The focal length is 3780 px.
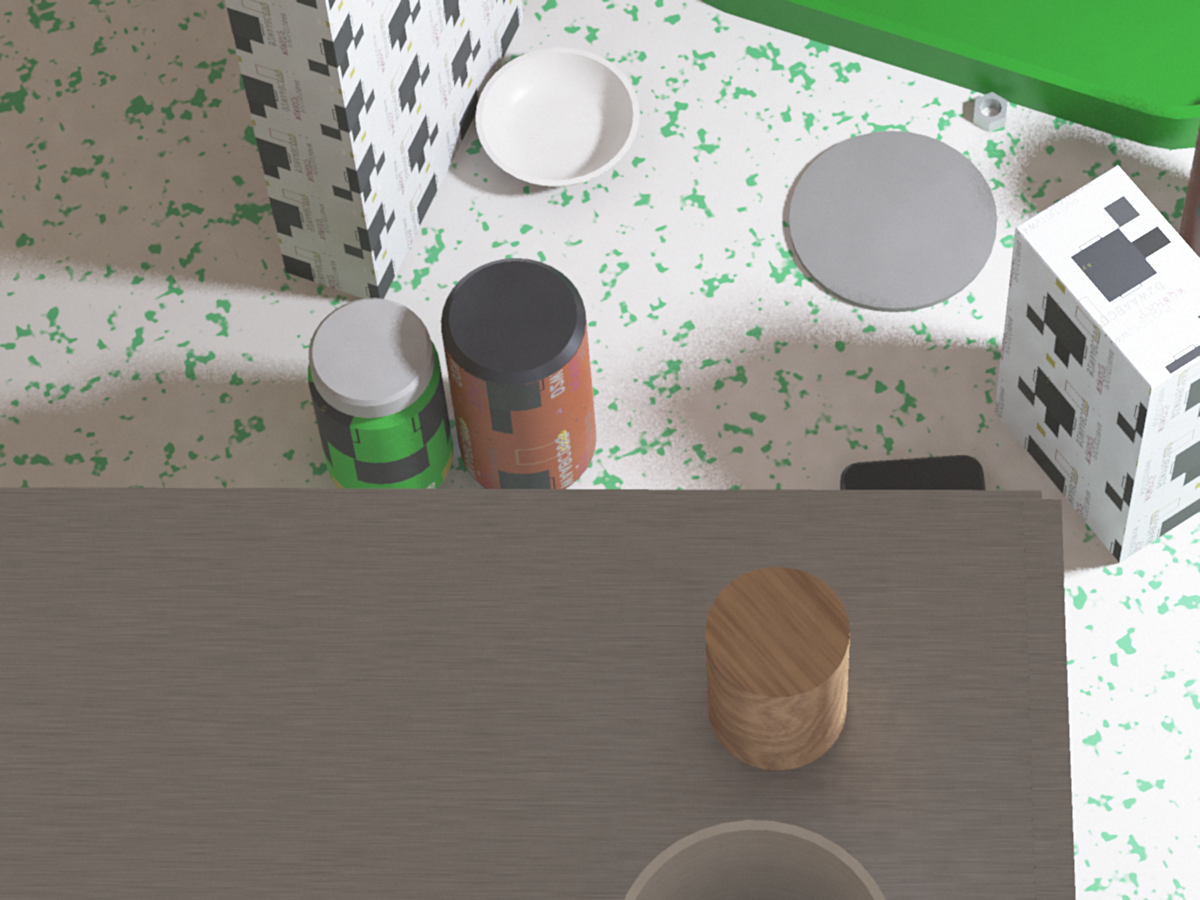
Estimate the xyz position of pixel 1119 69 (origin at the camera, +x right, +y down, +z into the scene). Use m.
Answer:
(0.260, -0.191, 1.896)

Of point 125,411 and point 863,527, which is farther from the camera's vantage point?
point 125,411

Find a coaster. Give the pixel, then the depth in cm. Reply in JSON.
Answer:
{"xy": [893, 221], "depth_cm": 185.9}

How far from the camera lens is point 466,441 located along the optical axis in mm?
1771

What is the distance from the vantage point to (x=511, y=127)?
6.209ft

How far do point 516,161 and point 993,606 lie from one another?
2.302ft

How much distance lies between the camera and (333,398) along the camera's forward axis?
171.2 centimetres

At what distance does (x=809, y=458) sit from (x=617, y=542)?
568 mm

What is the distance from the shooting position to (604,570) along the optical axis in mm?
1240

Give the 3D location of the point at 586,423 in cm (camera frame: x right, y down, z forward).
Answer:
(-0.6, -1.2, 176.7)

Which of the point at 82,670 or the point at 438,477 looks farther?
the point at 438,477

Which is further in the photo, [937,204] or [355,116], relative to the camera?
[937,204]

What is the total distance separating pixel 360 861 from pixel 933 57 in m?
0.800

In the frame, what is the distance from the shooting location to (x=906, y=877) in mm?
1186

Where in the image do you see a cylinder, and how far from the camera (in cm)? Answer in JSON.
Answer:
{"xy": [777, 667], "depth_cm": 115.9}

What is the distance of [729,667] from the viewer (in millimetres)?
1159

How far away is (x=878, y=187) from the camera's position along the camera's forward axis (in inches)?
73.56

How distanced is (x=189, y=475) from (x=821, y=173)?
1.136ft

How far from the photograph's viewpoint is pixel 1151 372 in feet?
5.328
